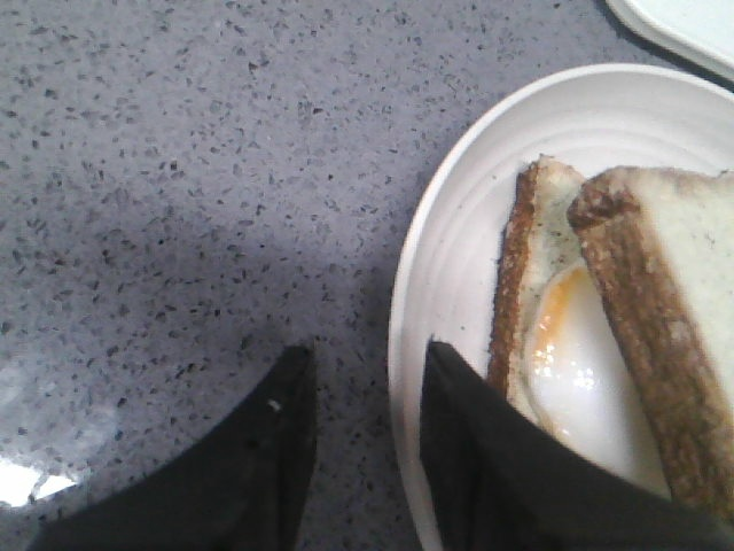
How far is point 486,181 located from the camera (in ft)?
0.572

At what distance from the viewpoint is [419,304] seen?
0.153 meters

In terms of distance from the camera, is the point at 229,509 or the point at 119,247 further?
the point at 119,247

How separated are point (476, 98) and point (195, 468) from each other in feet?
0.507

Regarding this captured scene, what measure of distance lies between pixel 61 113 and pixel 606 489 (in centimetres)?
14.9

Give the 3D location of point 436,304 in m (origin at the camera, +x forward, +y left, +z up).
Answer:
(0.161, -0.020, -0.016)

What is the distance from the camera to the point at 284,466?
8.6cm

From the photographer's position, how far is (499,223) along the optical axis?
176 millimetres

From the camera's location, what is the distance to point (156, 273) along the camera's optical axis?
0.145 metres

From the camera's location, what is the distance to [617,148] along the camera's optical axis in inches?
7.75

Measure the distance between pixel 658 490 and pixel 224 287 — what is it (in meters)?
0.125

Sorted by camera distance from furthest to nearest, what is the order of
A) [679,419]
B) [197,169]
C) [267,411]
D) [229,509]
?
[197,169]
[679,419]
[267,411]
[229,509]

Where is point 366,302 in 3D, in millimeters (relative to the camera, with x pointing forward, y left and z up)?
(161, 0, -15)

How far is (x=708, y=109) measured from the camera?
19.3cm

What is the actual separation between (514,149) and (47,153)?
0.433ft

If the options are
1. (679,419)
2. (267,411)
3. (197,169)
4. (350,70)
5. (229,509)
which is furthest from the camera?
(350,70)

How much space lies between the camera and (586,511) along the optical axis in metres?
0.063

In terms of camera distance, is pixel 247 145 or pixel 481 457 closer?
pixel 481 457

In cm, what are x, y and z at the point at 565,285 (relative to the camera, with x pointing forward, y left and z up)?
(15.2, -5.3, -1.0)

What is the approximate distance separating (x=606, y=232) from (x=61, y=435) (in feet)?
0.448

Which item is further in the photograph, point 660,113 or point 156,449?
point 660,113

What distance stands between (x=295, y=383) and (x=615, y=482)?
0.052m

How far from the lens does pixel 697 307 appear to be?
0.421 ft
